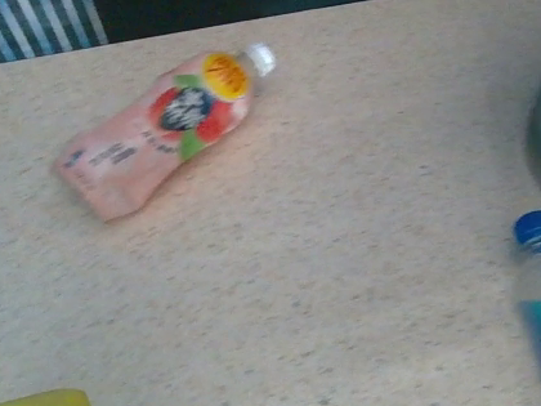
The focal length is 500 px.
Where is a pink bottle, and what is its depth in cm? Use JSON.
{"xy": [159, 134], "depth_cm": 39.1}
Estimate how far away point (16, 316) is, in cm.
35.6
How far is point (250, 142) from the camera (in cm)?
45.4
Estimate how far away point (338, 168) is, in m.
0.439
